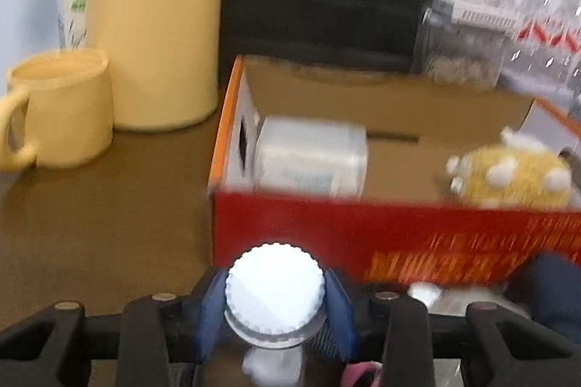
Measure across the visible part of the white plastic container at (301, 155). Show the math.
Real size ≈ 8.3 cm
Edges: (255, 151), (367, 162)
Size in pixels = sqrt((367 - 255)^2 + (162 - 151)^2) = 113 px
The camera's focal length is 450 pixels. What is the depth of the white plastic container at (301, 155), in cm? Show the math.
Depth = focal length * real size / size in pixels = 450 * 8.3 / 113 = 33.1 cm
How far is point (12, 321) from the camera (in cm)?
20.7
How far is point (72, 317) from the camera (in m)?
0.087
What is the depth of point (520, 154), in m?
0.322
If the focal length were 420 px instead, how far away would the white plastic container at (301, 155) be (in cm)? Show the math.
Depth = focal length * real size / size in pixels = 420 * 8.3 / 113 = 30.8 cm
